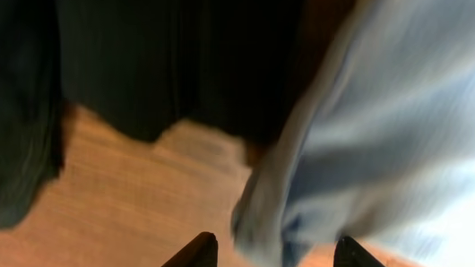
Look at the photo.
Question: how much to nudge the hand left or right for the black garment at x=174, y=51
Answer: 2.2 cm to the left

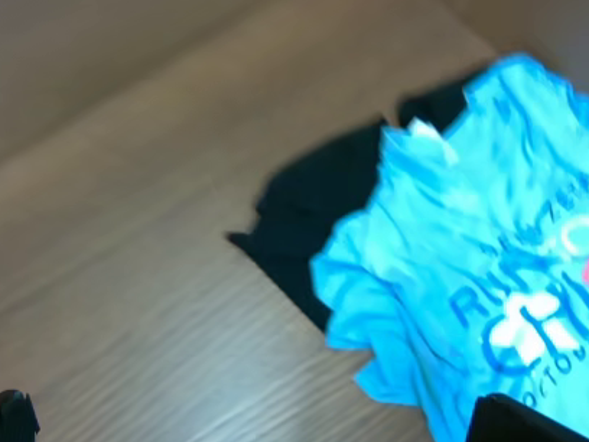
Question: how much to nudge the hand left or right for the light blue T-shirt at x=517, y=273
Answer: 23.8 cm to the right

